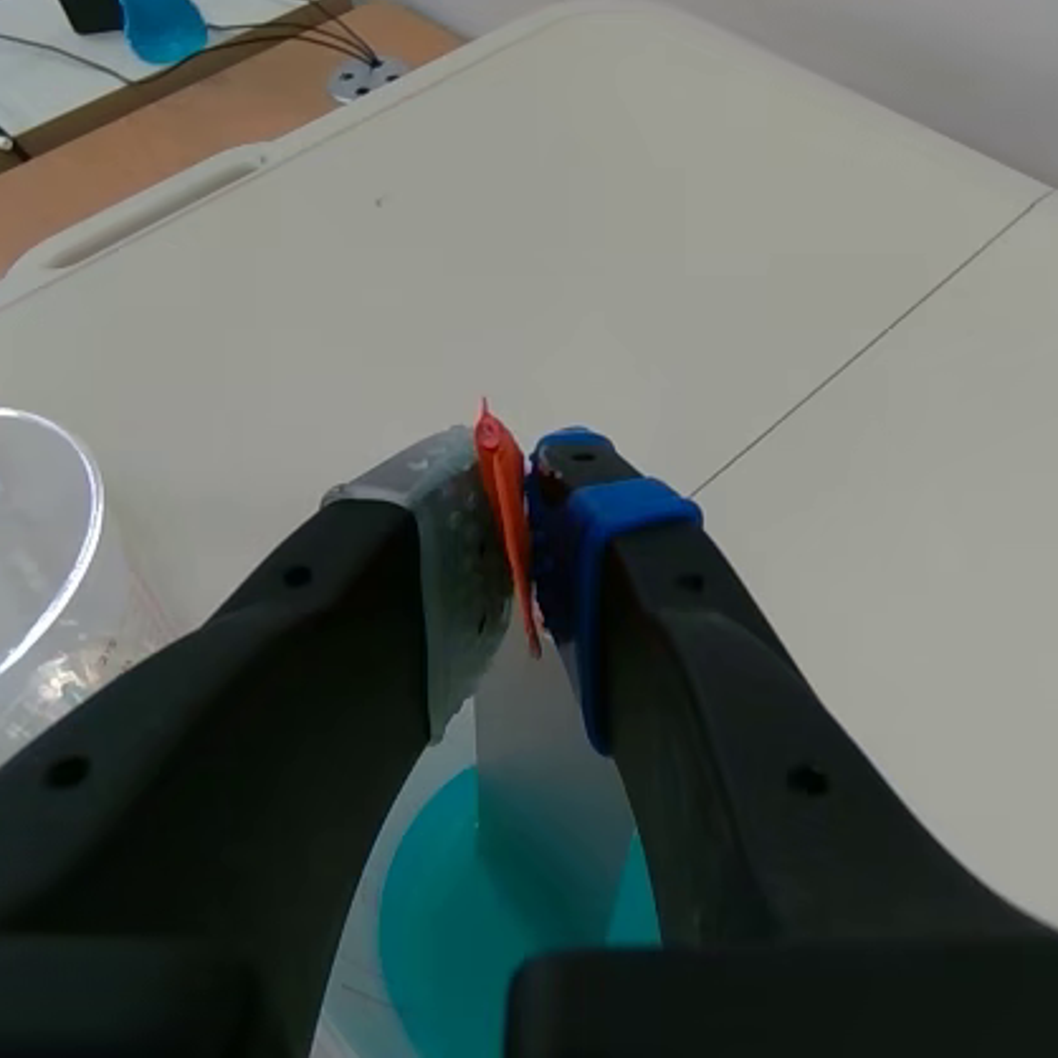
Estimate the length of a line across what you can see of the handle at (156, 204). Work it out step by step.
Physical size ≈ 12.2 cm
Edge pixels: (10, 278), (266, 150)
Size in pixels = √((266 - 10)² + (278 - 150)²) = 286 px
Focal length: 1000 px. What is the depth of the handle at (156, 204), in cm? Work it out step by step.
Depth = focal length · physical size / size in pixels = 1000 · 12.2 / 286 = 42.7 cm
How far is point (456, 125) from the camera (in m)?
0.445
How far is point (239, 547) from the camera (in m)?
0.313
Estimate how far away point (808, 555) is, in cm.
30.1
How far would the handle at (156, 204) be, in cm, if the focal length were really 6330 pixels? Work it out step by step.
Depth = focal length · physical size / size in pixels = 6330 · 12.2 / 286 = 270.0 cm
